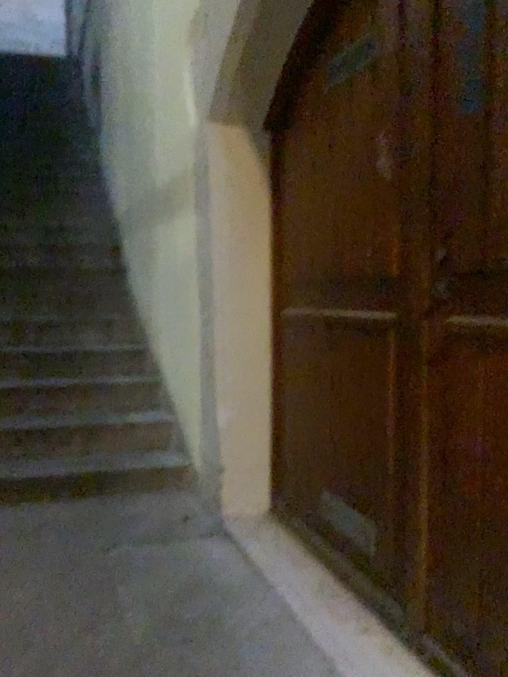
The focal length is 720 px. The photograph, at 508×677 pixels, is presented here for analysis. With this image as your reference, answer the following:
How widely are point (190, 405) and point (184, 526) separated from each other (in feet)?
2.64

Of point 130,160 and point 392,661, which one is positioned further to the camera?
point 130,160

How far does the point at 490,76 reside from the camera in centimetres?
169

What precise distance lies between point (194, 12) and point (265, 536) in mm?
2315

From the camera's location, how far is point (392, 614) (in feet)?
7.03

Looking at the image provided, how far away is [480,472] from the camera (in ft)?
5.77

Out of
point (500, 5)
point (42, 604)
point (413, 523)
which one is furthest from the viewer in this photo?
point (42, 604)

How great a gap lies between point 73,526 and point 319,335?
4.17ft

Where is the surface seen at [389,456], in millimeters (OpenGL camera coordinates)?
(409, -355, -2193)

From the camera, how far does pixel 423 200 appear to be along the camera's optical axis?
1.98 m

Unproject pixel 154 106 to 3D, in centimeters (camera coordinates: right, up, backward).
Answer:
(-58, 135, -420)

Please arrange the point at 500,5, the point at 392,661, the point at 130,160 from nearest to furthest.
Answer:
the point at 500,5 < the point at 392,661 < the point at 130,160

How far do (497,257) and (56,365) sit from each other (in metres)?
3.10

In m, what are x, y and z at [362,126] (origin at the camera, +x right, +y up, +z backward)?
(0.35, 0.67, -2.32)

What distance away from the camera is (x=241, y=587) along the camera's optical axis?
7.80ft

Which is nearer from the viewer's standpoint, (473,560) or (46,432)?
(473,560)

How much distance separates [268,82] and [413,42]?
95cm

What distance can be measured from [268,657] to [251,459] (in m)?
1.21

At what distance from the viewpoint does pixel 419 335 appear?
2.01 metres

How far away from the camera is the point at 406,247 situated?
6.81 feet

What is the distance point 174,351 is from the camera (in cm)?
386

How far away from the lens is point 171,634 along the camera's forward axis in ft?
6.75

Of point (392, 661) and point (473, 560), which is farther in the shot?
point (392, 661)
